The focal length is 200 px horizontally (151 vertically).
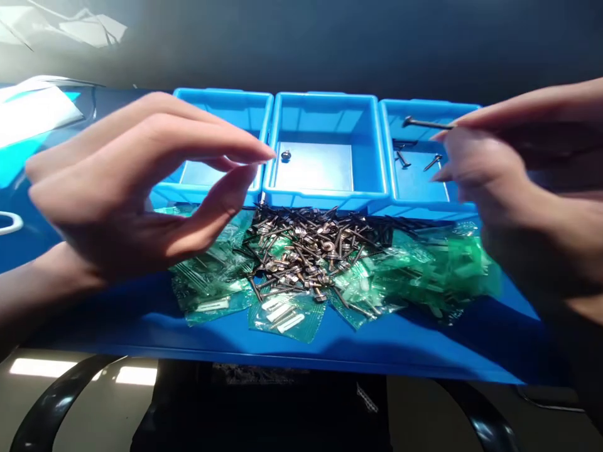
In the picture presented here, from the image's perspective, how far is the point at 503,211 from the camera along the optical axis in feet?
0.324

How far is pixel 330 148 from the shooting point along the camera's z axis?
0.231 m

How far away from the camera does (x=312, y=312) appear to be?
16.9 cm

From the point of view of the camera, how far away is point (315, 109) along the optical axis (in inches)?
8.27

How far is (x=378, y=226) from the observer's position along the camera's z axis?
0.199 metres

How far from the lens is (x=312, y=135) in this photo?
0.800ft

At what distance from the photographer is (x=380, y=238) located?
0.188 m

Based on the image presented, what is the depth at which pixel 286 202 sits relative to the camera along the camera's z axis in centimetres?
19.5

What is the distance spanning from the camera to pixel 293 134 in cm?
24.3
